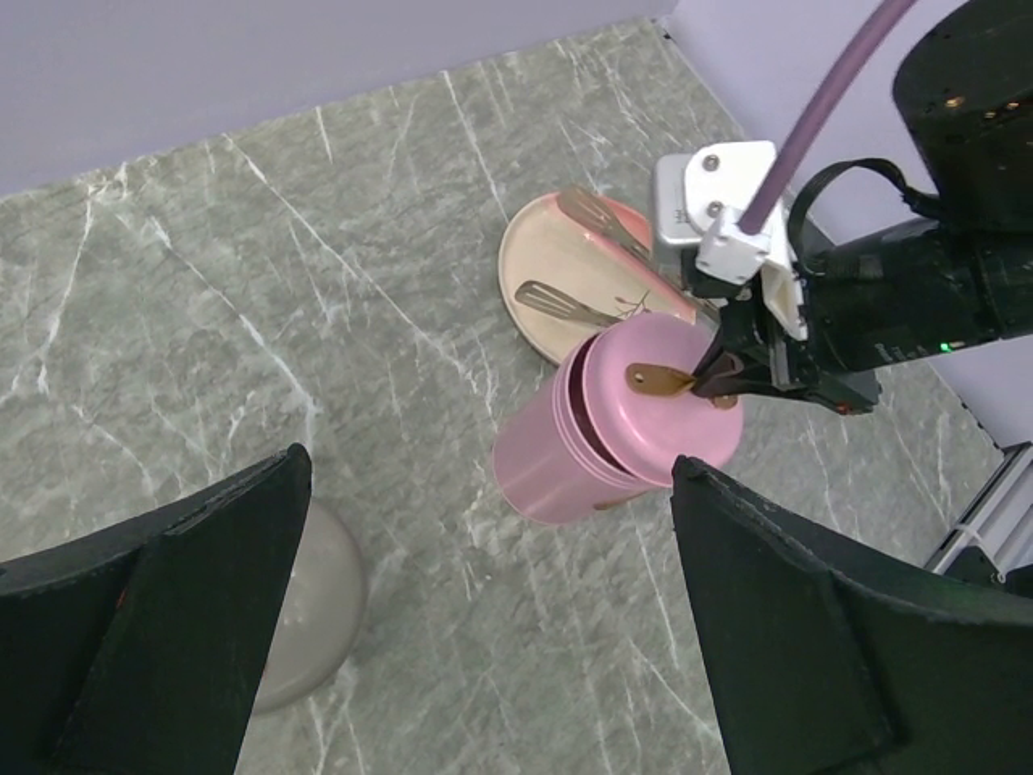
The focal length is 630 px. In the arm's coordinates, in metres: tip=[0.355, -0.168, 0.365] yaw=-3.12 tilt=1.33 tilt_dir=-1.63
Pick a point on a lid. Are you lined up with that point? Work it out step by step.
Lid: at (643, 428)
Going straight down, the gripper lands at: (356, 609)
Offset right in the image: about 0.132 m
Offset up in the image: about 0.085 m
Image right, in the arm's axes = (cos(yaw), sin(yaw)) = (cos(-3.12), sin(-3.12)) = (-1.000, -0.022)
Image up, in the arm's axes = (-sin(yaw), cos(yaw)) = (0.022, -1.000)
Move = offset right * image right + offset up * image up = 0.132 * (-1.000, -0.022) + 0.085 * (0.022, -1.000) = (-0.130, -0.088) m
Goal = tip + move = (0.355, -0.168) + (-0.130, -0.088) = (0.225, -0.256) m
Length of the move = sqrt((-0.130)^2 + (-0.088)^2) = 0.157 m
Lined up (within 0.02 m)? 0.157 >= 0.02, so no
